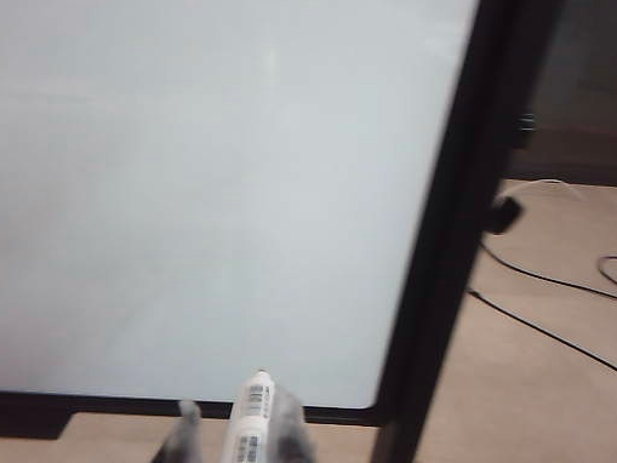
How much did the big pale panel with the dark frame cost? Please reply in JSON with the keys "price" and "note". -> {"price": null, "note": "The photo can't show what the panel cost."}
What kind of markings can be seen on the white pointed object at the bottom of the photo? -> It has small patches of dark printing that look like barcodes or tiny text.
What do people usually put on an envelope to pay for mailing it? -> A postage stamp
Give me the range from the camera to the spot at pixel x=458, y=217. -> 31.5 cm
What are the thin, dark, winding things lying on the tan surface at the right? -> Black cables
